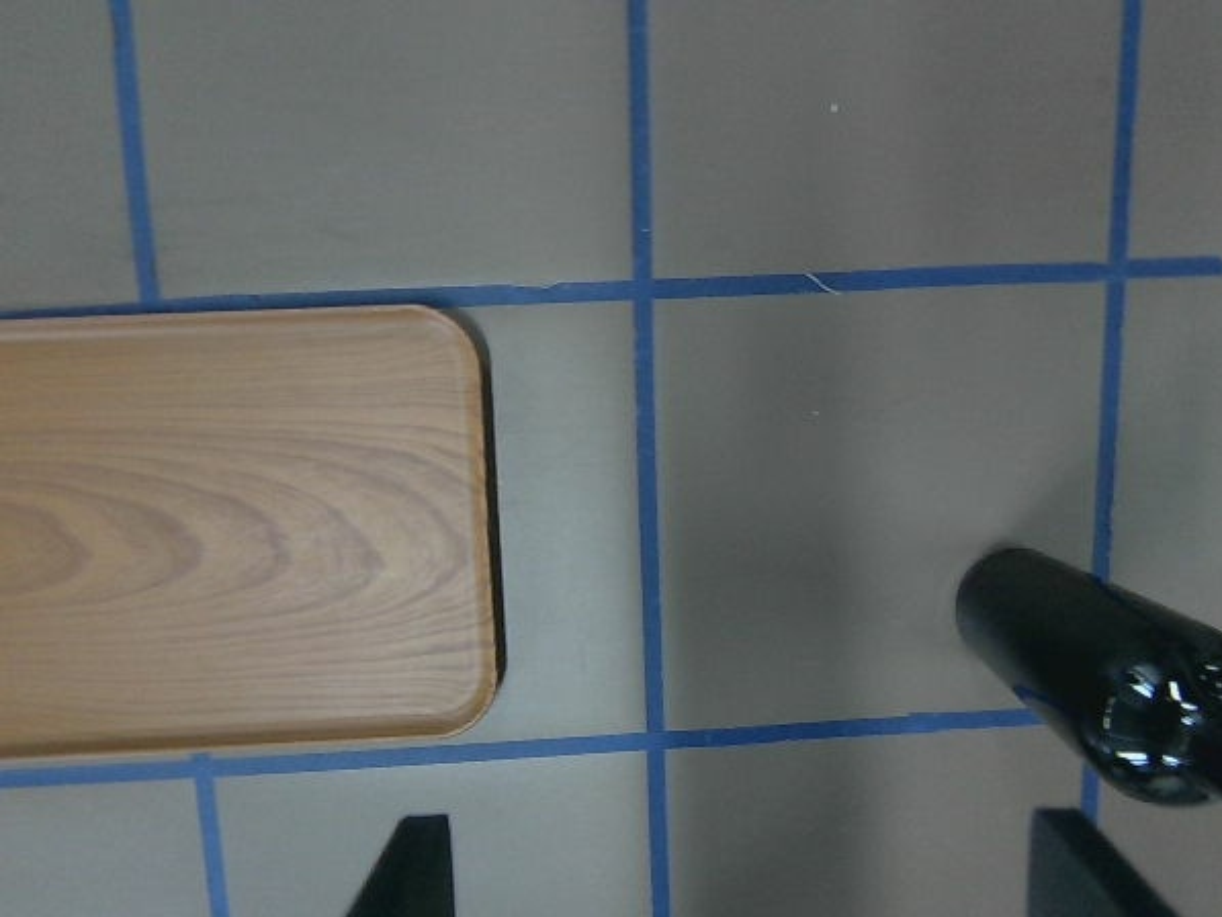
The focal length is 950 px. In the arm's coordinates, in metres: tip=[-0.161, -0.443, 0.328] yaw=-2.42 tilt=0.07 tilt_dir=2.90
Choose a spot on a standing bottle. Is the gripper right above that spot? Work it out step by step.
Standing bottle: at (1116, 676)
Spot straight below the gripper: (659, 501)
Offset right in the image ≈ 0.167 m
Offset up in the image ≈ -0.045 m
Image right, in the arm's axes = (cos(yaw), sin(yaw)) = (cos(-2.42), sin(-2.42)) = (-0.751, -0.661)
Image up, in the arm's axes = (-sin(yaw), cos(yaw)) = (0.661, -0.751)
Move = offset right × image right + offset up × image up = 0.167 × (-0.751, -0.661) + (-0.045) × (0.661, -0.751) = (-0.155, -0.077) m
Target = tip + move = (-0.161, -0.443) + (-0.155, -0.077) = (-0.316, -0.520) m
Length of the move = √((-0.155)² + (-0.077)²) = 0.173 m
Lined up (within 0.02 m)? 0.173 ≥ 0.02, so no
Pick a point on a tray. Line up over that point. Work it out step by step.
Tray: at (228, 525)
Spot straight below the gripper: (659, 501)
Offset right in the image ≈ -0.221 m
Offset up in the image ≈ -0.007 m
Image right, in the arm's axes = (cos(yaw), sin(yaw)) = (cos(-2.42), sin(-2.42)) = (-0.751, -0.661)
Image up, in the arm's axes = (-sin(yaw), cos(yaw)) = (0.661, -0.751)
Move = offset right × image right + offset up × image up = -0.221 × (-0.751, -0.661) + (-0.007) × (0.661, -0.751) = (0.161, 0.151) m
Target = tip + move = (-0.161, -0.443) + (0.161, 0.151) = (0.000, -0.292) m
Length of the move = √(0.161² + 0.151²) = 0.221 m
Lined up before the move (within 0.02 m)? 0.221 ≥ 0.02, so no
